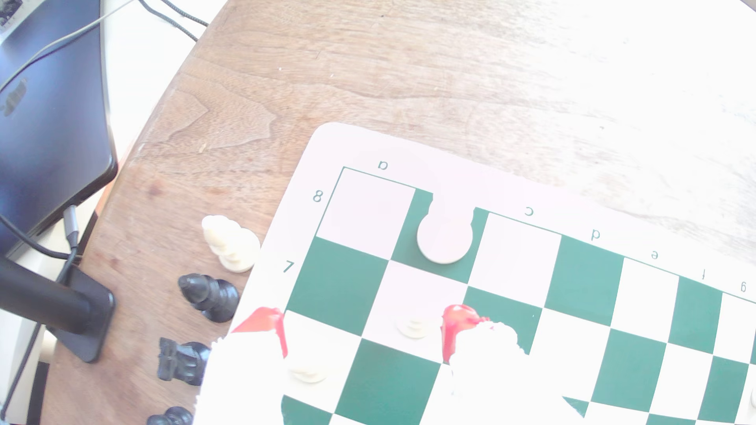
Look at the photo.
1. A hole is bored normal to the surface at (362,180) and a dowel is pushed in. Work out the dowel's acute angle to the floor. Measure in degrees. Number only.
89
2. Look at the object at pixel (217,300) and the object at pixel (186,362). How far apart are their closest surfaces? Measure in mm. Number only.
13
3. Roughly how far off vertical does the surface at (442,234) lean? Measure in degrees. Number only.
86
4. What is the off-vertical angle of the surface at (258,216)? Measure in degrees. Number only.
90
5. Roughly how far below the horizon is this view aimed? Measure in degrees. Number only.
70
